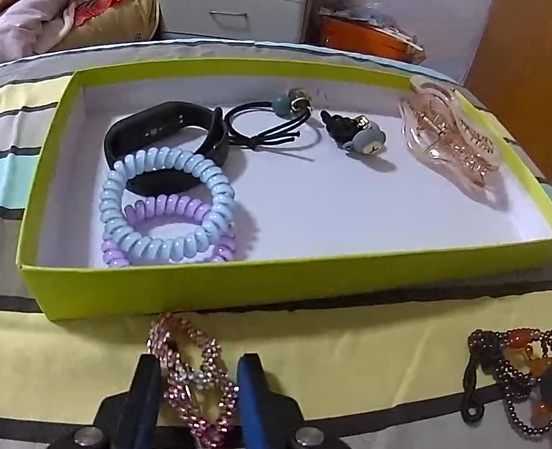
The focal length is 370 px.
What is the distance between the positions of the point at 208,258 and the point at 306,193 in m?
0.067

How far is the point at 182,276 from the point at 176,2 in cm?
99.0

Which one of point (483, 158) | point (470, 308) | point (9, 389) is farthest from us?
point (483, 158)

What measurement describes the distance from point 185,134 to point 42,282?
0.414 ft

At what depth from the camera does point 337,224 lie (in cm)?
17.7

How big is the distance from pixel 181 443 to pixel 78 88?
0.195m

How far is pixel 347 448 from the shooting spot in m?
0.073

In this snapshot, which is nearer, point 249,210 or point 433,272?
point 433,272

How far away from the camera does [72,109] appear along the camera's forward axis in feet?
0.584

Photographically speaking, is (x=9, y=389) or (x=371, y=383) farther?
(x=371, y=383)

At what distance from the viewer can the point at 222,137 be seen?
179 mm

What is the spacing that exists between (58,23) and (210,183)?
0.756m

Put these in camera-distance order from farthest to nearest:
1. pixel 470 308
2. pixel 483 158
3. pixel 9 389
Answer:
pixel 483 158, pixel 470 308, pixel 9 389

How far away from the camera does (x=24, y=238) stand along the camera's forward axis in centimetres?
10.4

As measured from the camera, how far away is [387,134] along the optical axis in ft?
0.807

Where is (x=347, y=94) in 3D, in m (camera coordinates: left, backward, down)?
(-0.054, -0.252, -0.092)

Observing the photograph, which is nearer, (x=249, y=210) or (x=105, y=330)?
(x=105, y=330)

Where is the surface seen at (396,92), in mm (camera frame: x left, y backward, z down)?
(-94, -259, -99)

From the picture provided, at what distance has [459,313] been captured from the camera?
0.524 feet

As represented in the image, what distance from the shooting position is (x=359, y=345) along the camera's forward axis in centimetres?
14.0

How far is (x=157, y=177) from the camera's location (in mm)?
158

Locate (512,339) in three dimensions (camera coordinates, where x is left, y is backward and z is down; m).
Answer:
(-0.116, -0.145, 0.048)

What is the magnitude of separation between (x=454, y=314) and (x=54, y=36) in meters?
0.807
